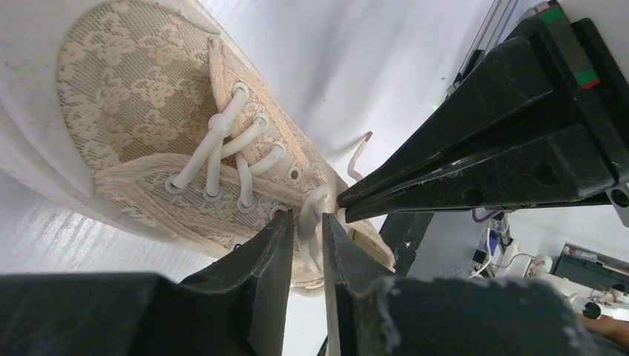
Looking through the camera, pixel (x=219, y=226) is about 0.143 metres away.
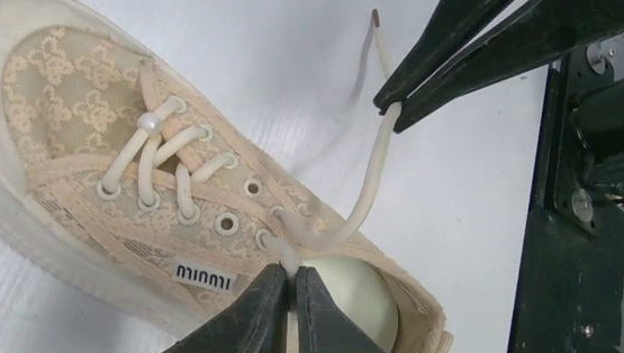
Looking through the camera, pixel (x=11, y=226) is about 0.186 metres away.
